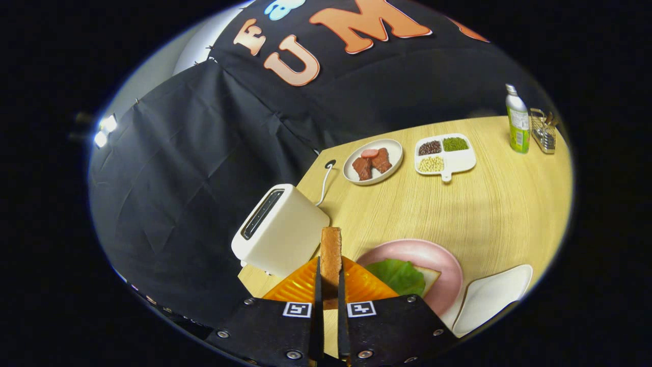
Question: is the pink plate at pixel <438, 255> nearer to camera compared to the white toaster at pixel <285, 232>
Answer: yes

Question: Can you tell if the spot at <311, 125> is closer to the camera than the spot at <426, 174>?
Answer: no

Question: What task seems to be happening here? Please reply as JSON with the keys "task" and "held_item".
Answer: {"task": "making a sandwich", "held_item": "slice of bread"}

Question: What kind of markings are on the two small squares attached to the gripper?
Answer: They are black-and-white blocky patterns that look like fiducial markers.

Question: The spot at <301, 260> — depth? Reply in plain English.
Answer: In camera coordinates, the spot at <301, 260> has a depth of 35.0 cm.

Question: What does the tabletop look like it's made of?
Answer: Light-coloured wood or wood-effect laminate

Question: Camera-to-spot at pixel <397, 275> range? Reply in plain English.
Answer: The spot at pixel <397, 275> sits 21.6 cm from the camera.

